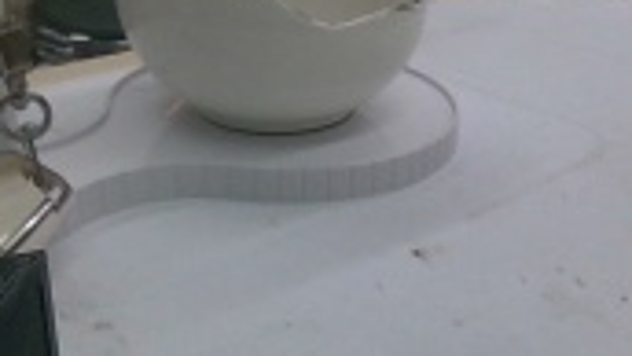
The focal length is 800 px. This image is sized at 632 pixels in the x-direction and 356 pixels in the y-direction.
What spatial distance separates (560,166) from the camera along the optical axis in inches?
14.57

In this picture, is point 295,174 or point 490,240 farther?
point 295,174

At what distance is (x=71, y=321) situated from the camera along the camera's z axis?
9.90 inches

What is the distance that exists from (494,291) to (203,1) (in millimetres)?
152

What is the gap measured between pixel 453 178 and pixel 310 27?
0.319 ft

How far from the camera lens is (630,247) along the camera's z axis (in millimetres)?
304

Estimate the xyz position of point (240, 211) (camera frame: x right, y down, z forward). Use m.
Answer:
(-0.029, 0.014, 0.321)

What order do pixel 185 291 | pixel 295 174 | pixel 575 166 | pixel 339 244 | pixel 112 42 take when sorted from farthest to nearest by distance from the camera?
pixel 112 42 > pixel 575 166 > pixel 295 174 > pixel 339 244 > pixel 185 291

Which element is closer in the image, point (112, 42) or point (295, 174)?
point (295, 174)

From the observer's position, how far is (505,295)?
27.2 cm

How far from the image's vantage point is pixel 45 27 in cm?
121.8

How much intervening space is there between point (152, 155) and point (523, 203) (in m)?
0.155

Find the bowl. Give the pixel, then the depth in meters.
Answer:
(270, 5), 0.303 meters

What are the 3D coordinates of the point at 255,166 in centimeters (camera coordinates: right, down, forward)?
(-2.4, -0.4, 32.6)

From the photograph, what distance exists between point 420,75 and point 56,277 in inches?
9.25

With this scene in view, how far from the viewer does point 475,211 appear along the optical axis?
1.073ft

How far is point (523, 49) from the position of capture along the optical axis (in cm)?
53.9

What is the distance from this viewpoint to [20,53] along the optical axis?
27.7 centimetres
